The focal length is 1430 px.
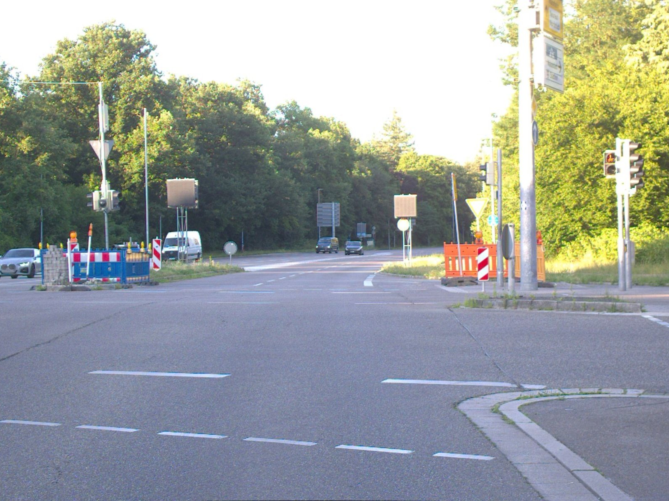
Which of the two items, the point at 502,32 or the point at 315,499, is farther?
the point at 502,32

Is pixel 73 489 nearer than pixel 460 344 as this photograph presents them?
Yes

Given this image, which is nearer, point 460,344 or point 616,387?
point 616,387

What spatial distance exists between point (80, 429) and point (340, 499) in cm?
316

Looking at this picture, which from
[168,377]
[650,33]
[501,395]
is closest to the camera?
[501,395]

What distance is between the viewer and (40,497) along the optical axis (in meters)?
7.90

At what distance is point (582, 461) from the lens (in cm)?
913

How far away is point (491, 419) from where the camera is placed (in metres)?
11.1

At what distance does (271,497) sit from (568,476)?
1887mm

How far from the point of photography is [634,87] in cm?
6319

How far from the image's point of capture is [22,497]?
8016 mm

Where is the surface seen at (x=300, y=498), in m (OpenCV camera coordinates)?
(-0.19, 1.36, 7.88)

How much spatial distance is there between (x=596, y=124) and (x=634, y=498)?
53.4m

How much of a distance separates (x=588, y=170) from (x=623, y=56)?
58.7 feet

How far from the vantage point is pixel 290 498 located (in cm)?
793

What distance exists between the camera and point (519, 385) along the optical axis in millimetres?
12913

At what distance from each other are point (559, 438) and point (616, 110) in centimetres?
5204

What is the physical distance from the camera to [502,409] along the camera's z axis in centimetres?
1157

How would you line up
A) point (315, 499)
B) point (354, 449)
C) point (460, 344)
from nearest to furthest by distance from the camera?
point (315, 499) < point (354, 449) < point (460, 344)

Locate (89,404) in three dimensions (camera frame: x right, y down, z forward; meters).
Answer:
(-2.04, 1.28, 11.92)

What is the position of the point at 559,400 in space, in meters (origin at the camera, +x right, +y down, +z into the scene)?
(1.90, 1.26, 12.14)

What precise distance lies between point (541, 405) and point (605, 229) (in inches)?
1947

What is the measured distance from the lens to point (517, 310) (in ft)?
76.7
